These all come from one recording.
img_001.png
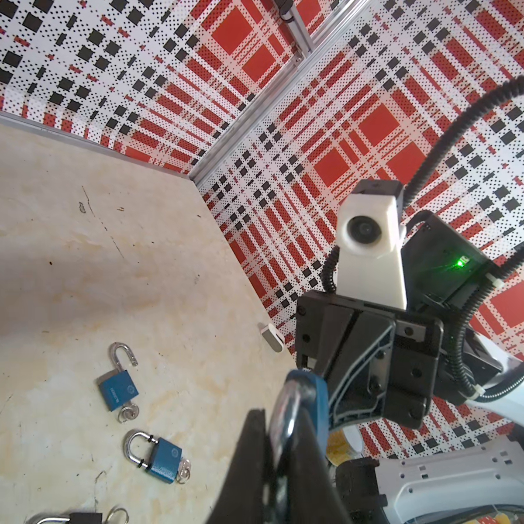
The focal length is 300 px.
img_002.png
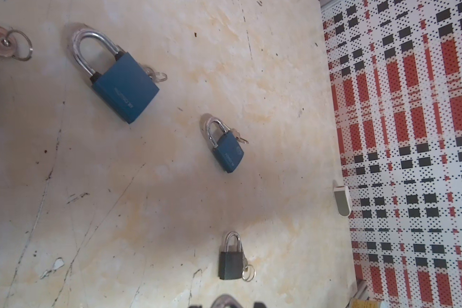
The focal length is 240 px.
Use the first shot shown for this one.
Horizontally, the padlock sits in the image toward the left.
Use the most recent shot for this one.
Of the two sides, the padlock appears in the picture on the left.
